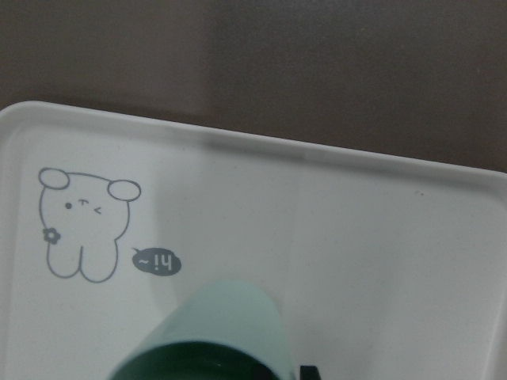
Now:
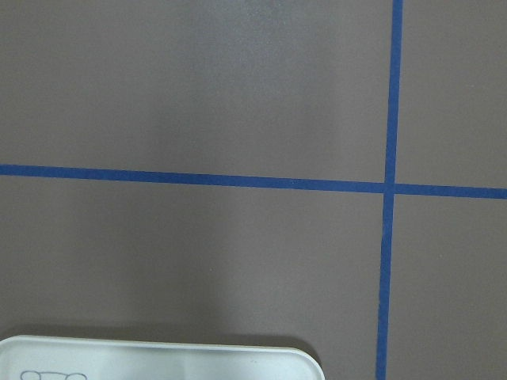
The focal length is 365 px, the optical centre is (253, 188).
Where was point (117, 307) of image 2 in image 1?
[197, 81]
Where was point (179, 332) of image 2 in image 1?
[295, 133]
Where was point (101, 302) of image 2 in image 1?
[171, 69]
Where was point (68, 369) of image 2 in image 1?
[113, 172]
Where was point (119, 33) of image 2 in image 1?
out of view
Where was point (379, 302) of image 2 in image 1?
out of view
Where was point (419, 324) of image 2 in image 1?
out of view
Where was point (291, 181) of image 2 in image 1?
out of view
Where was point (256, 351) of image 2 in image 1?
[424, 177]
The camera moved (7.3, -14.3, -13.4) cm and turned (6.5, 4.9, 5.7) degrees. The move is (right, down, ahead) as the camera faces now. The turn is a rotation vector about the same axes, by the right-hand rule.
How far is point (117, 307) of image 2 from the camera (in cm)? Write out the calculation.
In image 1: (197, 81)
Lens distortion: small
Corrected for the turn = (197, 81) rotated by (-6.5, -4.9, -5.7) degrees = (158, 131)
Shift in y = 131 - 307 = -176 px
Pixels from centre = 131 - 188 = -57 px
Depth = (focal length * move down - pixels from centre * move ahead) / shift = (365 * (-14.3) - (-57) * (-13.4)) / (-176) = (-5219.5 - 763.8) / (-176) = -5983.3 / (-176) = 34.0 cm
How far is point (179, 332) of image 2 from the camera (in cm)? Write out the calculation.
In image 1: (295, 133)
Lens distortion: small
Corrected for the turn = (295, 133) rotated by (-6.5, -4.9, -5.7) degrees = (260, 173)
Shift in y = 173 - 332 = -159 px
Pixels from centre = 173 - 188 = -15 px
Depth = (focal length * move down - pixels from centre * move ahead) / shift = (365 * (-14.3) - (-15) * (-13.4)) / (-159) = (-5219.5 - 201) / (-159) = -5420.5 / (-159) = 34.1 cm
